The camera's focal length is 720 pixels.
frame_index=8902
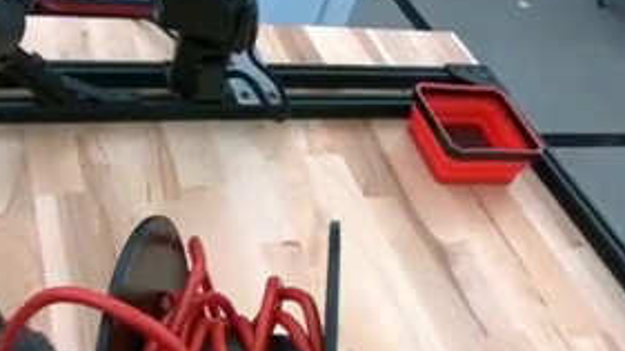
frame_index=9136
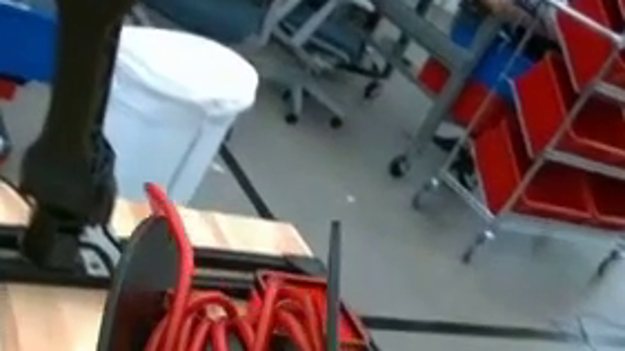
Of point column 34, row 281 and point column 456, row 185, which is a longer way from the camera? point column 456, row 185
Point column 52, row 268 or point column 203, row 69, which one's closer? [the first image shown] point column 52, row 268
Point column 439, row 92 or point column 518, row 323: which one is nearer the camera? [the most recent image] point column 518, row 323
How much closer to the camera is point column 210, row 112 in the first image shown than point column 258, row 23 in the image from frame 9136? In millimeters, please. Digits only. 2268
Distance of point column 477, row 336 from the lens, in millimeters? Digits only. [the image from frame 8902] 619
